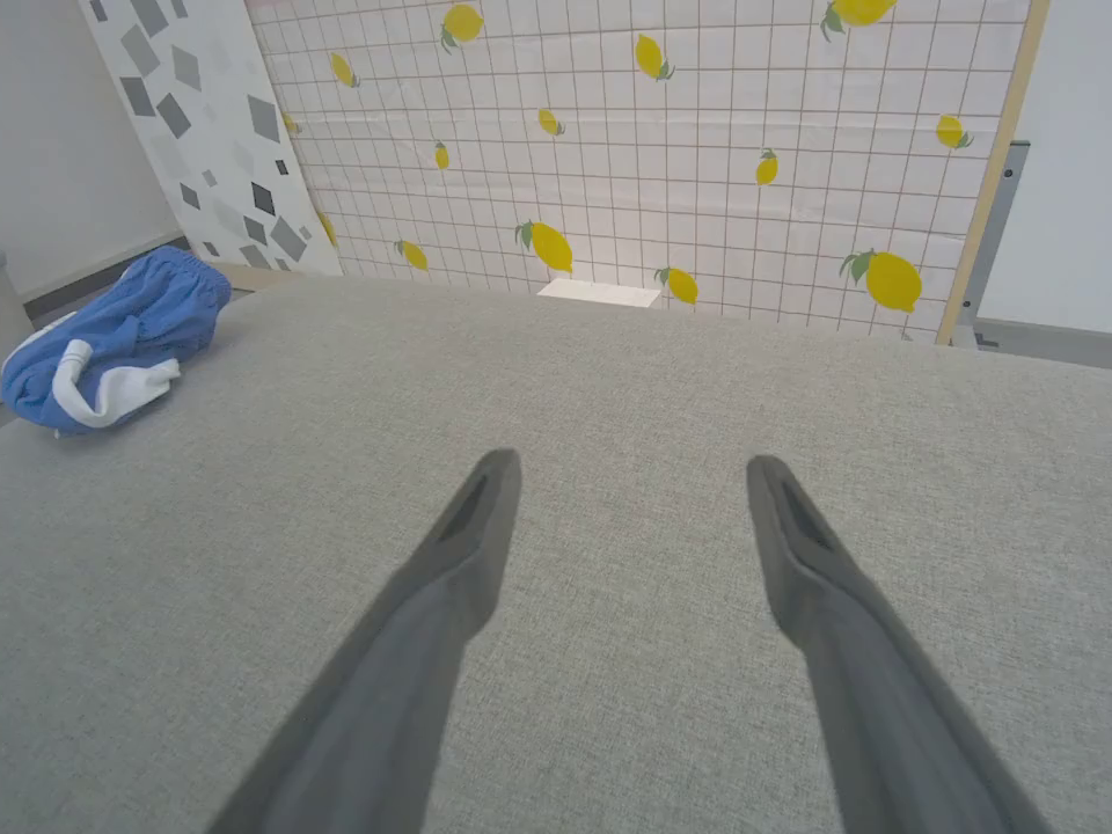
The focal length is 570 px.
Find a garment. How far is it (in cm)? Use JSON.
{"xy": [109, 341], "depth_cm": 39.0}
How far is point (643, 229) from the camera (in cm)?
94.0
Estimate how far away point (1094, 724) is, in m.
0.196
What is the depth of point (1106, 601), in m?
0.231
